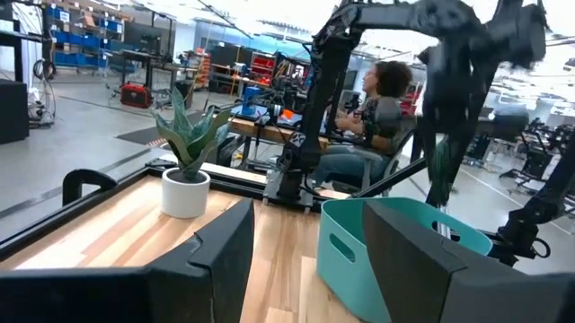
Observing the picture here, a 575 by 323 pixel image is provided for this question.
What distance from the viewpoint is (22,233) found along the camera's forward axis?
434 mm

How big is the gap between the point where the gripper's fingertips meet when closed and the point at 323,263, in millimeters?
401

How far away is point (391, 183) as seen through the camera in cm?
70.8

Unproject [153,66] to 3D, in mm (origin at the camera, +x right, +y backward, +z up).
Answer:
(-2297, -4878, 1640)

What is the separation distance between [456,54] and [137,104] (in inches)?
210.88

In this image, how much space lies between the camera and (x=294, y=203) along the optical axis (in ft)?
2.388

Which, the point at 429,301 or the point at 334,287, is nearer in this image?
the point at 429,301

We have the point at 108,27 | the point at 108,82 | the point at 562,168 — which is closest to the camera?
the point at 562,168

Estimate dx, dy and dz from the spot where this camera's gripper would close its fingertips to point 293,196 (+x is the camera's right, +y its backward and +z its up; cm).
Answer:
(0.0, -63.5, -6.5)

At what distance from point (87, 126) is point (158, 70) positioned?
6.024 feet

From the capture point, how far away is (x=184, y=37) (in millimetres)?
4722

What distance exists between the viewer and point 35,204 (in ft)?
6.268

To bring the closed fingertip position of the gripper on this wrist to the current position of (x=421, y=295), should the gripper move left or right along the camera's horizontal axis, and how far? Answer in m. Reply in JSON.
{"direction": "right", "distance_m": 0.021}

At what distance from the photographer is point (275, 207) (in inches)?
28.75

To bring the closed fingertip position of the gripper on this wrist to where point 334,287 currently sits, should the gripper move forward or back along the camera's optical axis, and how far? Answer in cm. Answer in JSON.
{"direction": "forward", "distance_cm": 34.9}

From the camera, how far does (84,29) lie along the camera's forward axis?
4.685 m

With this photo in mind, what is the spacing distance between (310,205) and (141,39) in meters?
5.205

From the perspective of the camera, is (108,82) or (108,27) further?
(108,82)

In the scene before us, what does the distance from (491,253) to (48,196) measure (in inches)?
100.59

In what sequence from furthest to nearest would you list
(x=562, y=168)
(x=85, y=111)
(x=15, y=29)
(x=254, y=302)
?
1. (x=85, y=111)
2. (x=15, y=29)
3. (x=562, y=168)
4. (x=254, y=302)

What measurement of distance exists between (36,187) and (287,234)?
2.359m

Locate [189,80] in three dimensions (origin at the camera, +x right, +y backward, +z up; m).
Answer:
(-1.680, -4.862, 1.404)

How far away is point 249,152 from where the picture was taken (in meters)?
2.461

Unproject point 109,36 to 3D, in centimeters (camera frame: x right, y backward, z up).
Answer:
(-297.0, -474.4, 210.6)

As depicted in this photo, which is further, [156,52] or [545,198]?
[156,52]

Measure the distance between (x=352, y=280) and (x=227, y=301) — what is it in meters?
0.389

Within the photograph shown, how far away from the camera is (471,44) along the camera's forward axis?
42.2 cm
